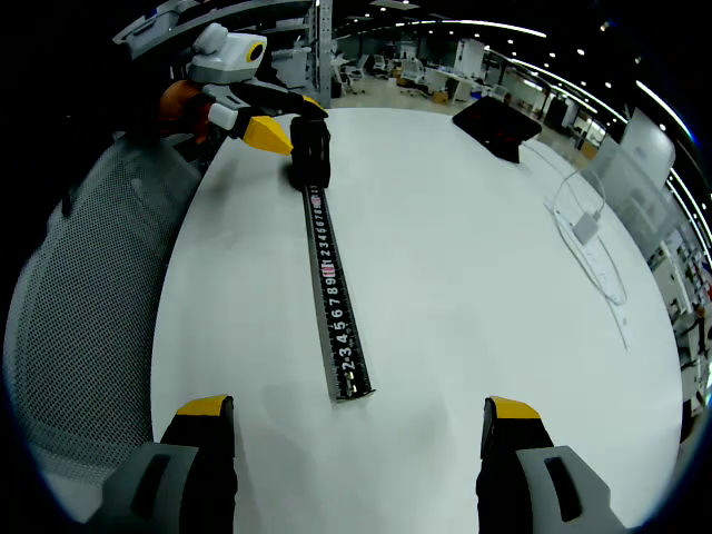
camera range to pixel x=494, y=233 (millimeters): 246
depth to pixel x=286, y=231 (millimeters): 225
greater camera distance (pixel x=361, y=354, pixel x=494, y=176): pixel x=494, y=176
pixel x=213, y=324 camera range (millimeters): 169
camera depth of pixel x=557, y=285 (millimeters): 213
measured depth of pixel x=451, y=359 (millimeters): 167
